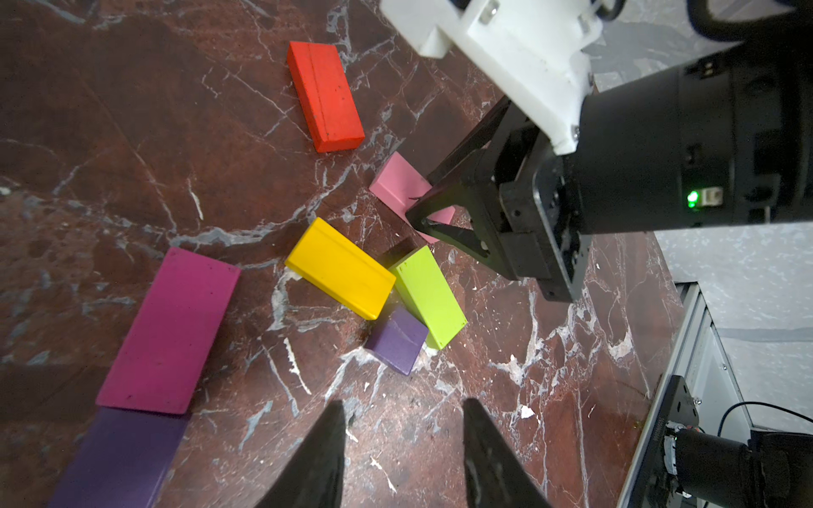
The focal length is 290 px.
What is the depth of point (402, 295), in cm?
18.7
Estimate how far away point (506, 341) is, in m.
0.24
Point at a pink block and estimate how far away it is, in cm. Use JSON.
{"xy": [153, 374], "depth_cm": 11.3}
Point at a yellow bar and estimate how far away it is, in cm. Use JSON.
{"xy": [326, 258], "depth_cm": 15.8}
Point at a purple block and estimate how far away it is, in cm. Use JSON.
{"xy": [117, 470], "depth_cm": 10.4}
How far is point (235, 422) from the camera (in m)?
0.14
